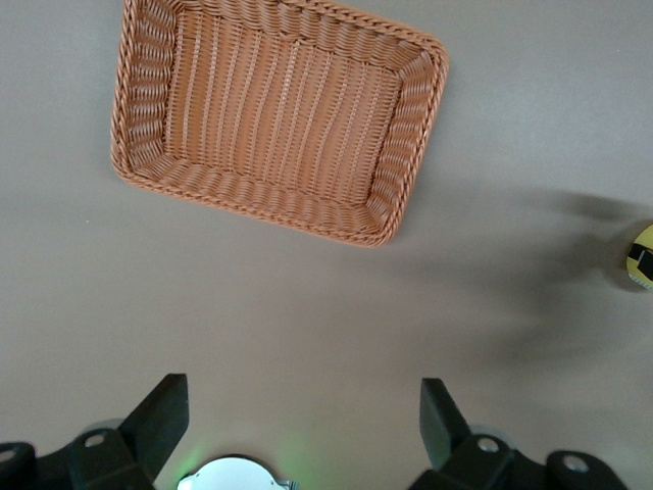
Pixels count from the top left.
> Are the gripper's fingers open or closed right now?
The gripper is open, with a wide gap between its two black fingers.
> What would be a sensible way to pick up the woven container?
Grip it by the rim
> Need the farther of the point at 311,271 and the point at 312,95 from the camera.
The point at 311,271.
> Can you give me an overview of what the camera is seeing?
A brown wicker basket sits on a plain grey surface near the top of the view. A yellow and black object is partly visible at the right edge, with a dark shadow beside it. Black gripper parts and a white rounded object show along the bottom.
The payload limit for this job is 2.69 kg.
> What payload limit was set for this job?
2.69 kg
> Given the point at 594,390 and the empty brown wicker basket at 256,199, return the one closer to the camera.
The empty brown wicker basket at 256,199.
